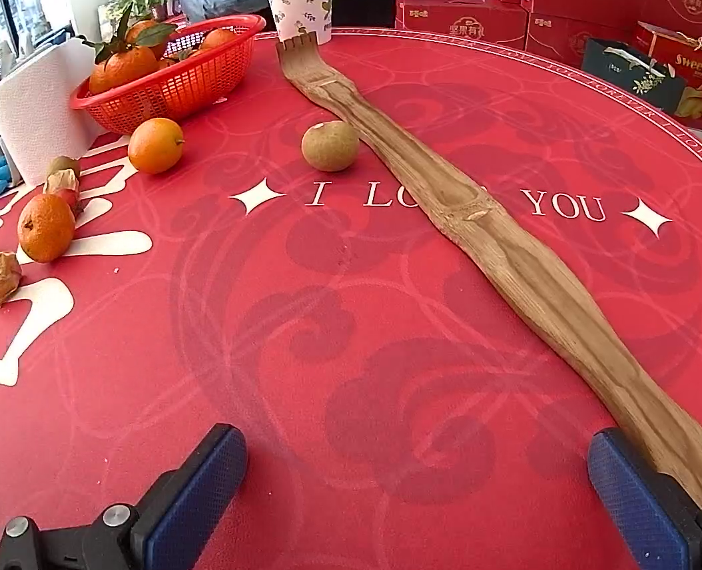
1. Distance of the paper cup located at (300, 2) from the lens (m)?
Approximately 0.317 metres
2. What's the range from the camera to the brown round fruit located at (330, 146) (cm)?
Approximately 18.4 centimetres
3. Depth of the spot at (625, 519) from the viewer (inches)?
Approximately 2.7 inches
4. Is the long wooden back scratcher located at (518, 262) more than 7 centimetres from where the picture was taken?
Yep
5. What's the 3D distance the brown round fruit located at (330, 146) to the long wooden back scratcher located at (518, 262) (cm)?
Approximately 10.1 centimetres
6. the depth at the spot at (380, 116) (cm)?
Approximately 22.0 centimetres
